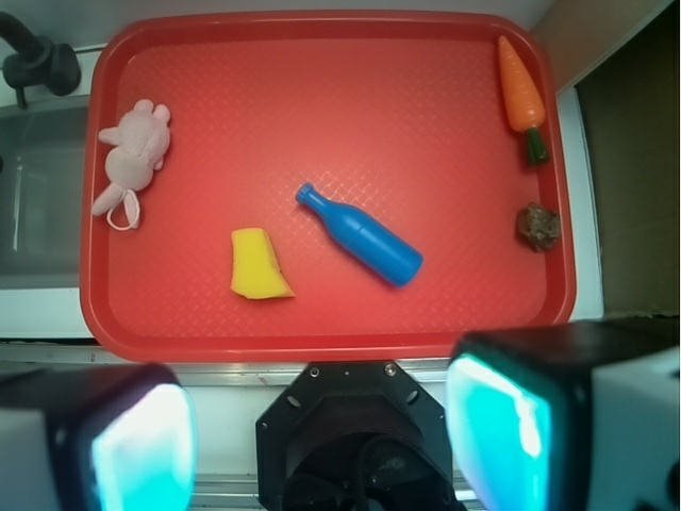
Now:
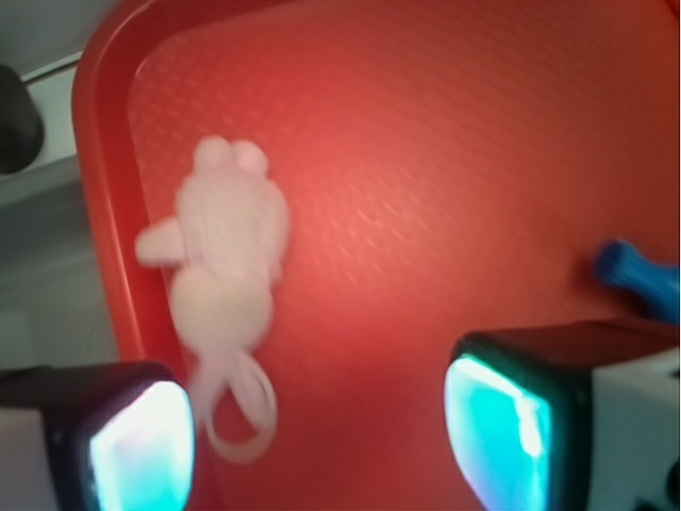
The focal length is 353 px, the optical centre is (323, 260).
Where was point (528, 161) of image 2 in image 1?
[298, 145]
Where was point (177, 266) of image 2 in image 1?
[112, 146]
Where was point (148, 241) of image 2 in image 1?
[104, 132]
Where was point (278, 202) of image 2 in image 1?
[163, 132]
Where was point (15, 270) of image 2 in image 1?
[48, 140]
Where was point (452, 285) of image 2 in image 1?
[239, 193]
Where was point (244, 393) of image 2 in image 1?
[124, 207]
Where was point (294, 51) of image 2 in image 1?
[203, 68]
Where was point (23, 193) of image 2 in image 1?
[62, 105]
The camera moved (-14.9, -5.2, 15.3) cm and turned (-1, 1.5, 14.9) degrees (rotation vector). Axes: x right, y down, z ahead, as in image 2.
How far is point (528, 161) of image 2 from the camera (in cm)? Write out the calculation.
In image 1: (298, 145)
Lens distortion: too large to triangulate
Depth ≈ 15.4 cm
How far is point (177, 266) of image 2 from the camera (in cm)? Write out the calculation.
In image 1: (112, 146)
Lens distortion: too large to triangulate
Depth ≈ 12.1 cm
